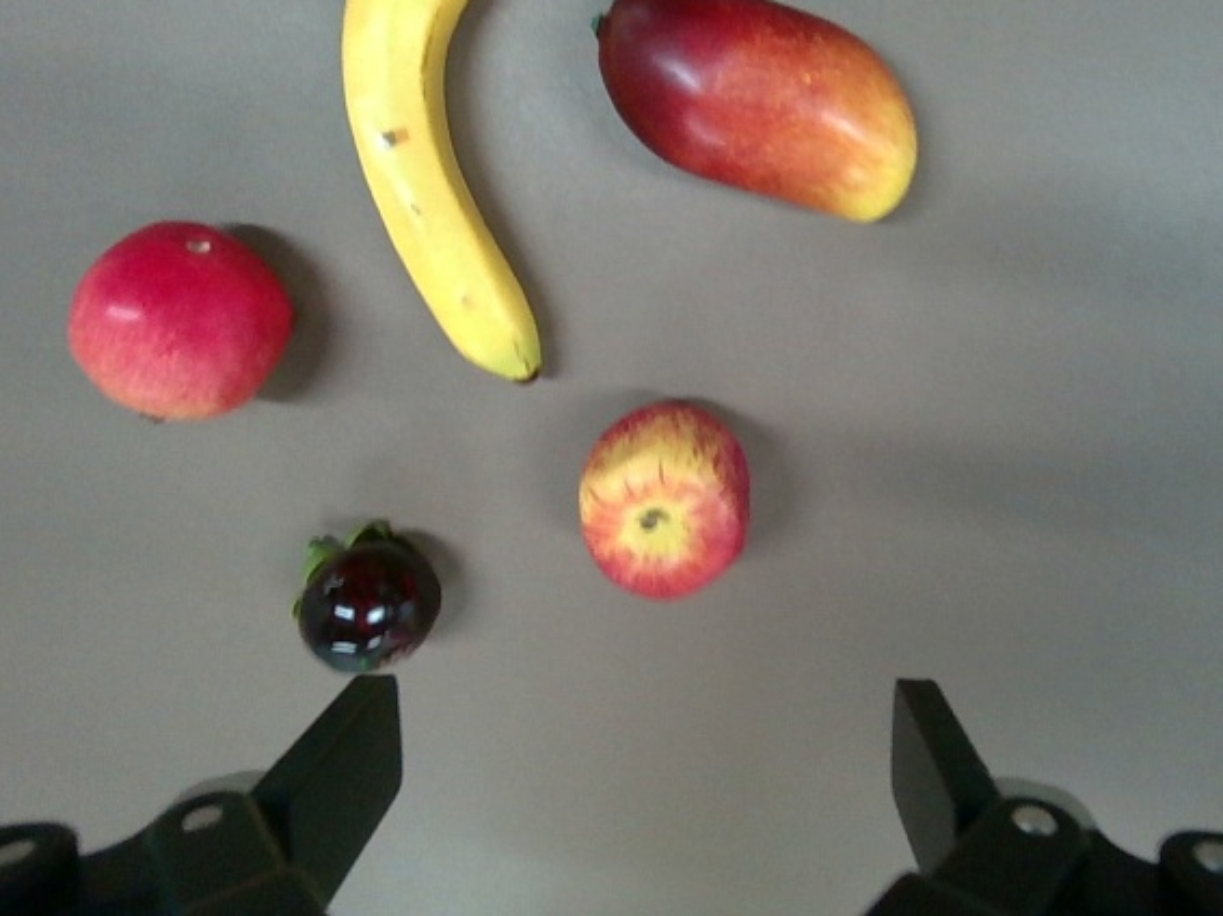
the pinkish-red round fruit - width (centimetres) = 8
spatial distance the apple near [664, 502] to the banana near [411, 85] (centimetres) = 18
